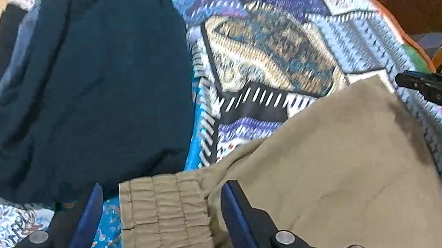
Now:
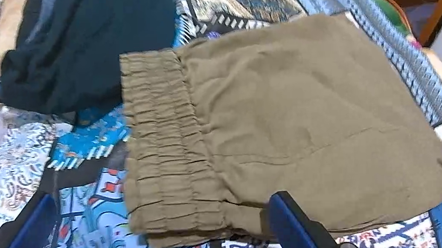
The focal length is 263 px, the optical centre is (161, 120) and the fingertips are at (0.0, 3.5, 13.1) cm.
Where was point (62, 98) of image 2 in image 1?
[37, 187]
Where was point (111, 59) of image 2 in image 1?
[104, 139]
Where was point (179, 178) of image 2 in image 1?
out of view
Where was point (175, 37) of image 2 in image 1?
[194, 122]
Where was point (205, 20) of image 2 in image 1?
[232, 91]
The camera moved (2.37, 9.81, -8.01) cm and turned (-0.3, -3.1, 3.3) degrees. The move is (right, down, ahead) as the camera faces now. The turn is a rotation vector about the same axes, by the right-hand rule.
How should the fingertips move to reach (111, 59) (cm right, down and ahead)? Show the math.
Match in image 1: (104, 139)
Lens distortion: small
Without the rotation = (104, 139) rotated by (0.3, 3.1, -3.3) degrees = (120, 140)
Parallax in y = 140 − 59 = 81 px
Pixels from centre = 140 − 120 = 20 px
Depth = (focal length × move down − pixels from centre × move ahead) ÷ parallax = (263 × 9.81 − 20 × (-8.01)) ÷ 81 = (2580.03 − (-160.2)) ÷ 81 = 2740.23 ÷ 81 = 33.8 cm
Right of the camera ≈ -6.6 cm
Down from the camera ≈ -8.1 cm
From the fingertips = (right, down, depth) − fingertips = (-6.6, -8.1, 33.8) − (0.0, 3.5, 13.1) = (-6.6, -11.6, 20.7) cm
Is that point where the fingertips would close? no
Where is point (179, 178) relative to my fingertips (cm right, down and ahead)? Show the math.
Match in image 1: out of view, so can't triangulate
Estimated depth ≈ 14.4 cm
Right of the camera = (x − centre x) × depth ÷ focal length = (179 − 161) × 14.4 ÷ 263 = 1.0 cm
Down from the camera = (y − centre y) × depth ÷ focal length = (178 − 120) × 14.4 ÷ 263 = 3.2 cm
From the fingertips = (right, down, depth) − fingertips = (1.0, 3.2, 14.4) − (0.0, 3.5, 13.1) = (1.0, -0.3, 1.3) cm
Is that point where the fingertips would close? maybe
